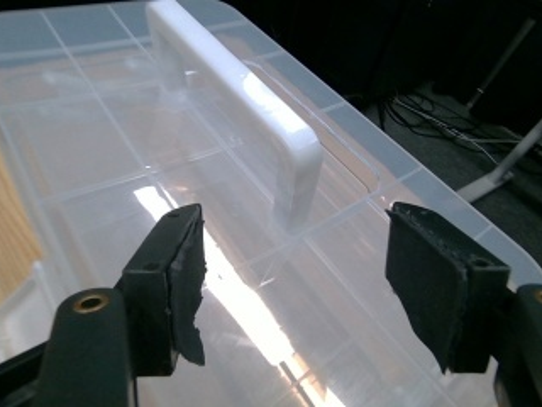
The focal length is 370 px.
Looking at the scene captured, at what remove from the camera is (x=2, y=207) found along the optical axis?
1.083ft

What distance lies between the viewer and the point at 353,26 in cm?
135.6

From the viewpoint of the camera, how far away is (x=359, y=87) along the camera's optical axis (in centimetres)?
158.5

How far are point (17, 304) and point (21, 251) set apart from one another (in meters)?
0.12

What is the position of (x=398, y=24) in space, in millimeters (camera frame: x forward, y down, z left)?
(1369, -664, -475)

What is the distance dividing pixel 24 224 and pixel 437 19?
169.8 centimetres

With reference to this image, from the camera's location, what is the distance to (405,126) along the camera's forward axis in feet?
5.66

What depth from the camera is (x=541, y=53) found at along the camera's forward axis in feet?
5.16

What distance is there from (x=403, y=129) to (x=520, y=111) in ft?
1.86

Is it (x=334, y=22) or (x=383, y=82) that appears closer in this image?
(x=334, y=22)

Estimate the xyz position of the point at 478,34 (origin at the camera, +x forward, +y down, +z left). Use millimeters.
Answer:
(1720, -787, -968)

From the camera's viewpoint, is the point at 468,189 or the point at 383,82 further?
the point at 383,82

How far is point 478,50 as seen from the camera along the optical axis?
5.747ft

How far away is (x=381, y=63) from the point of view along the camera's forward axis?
149.9 centimetres

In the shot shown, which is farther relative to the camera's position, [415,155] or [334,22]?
[415,155]

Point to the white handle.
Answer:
(246, 102)

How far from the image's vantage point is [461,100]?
1928 mm

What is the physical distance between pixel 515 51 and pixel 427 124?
0.47 meters
